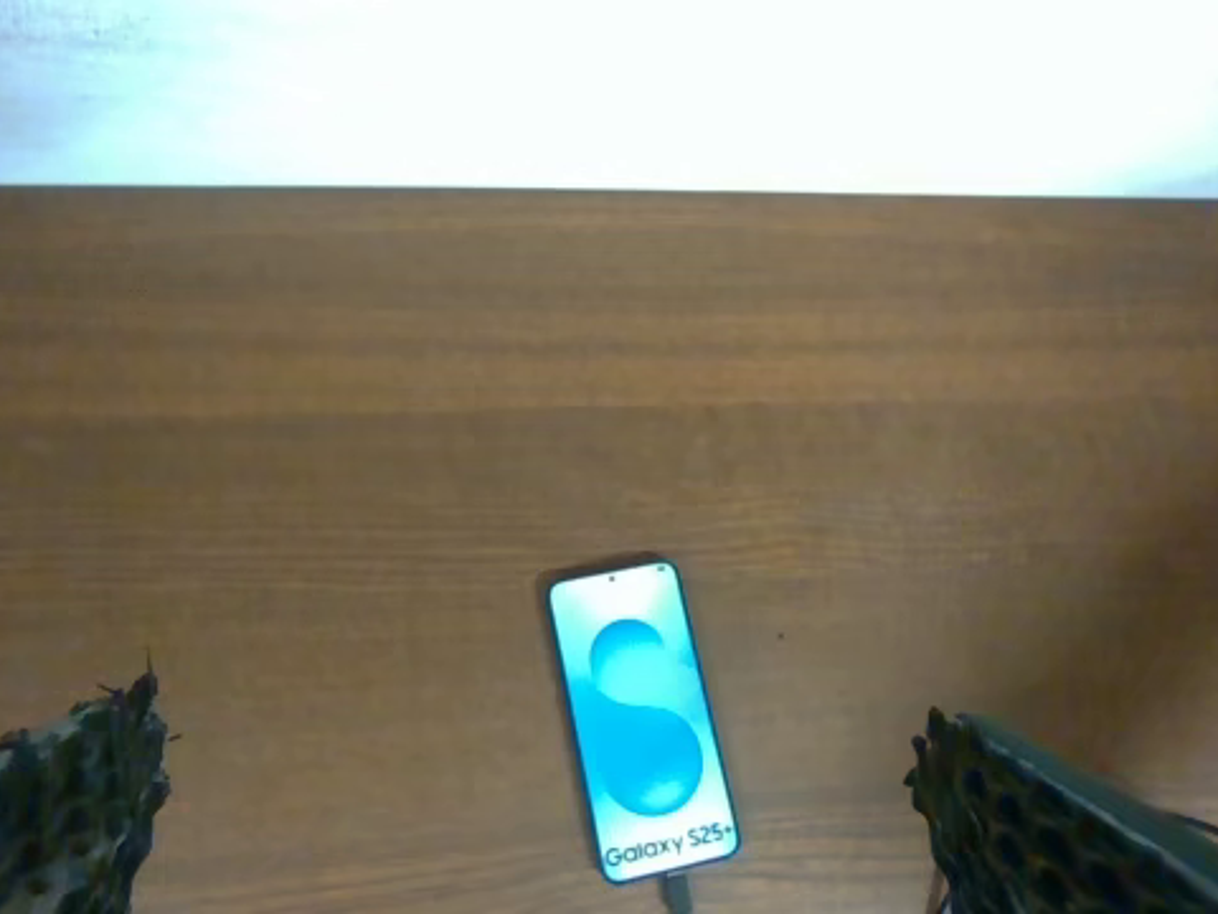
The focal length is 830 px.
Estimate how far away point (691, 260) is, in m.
0.53
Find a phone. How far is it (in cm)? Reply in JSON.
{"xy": [620, 620], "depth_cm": 45.7}
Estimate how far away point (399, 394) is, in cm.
48.8
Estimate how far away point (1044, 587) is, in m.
0.50
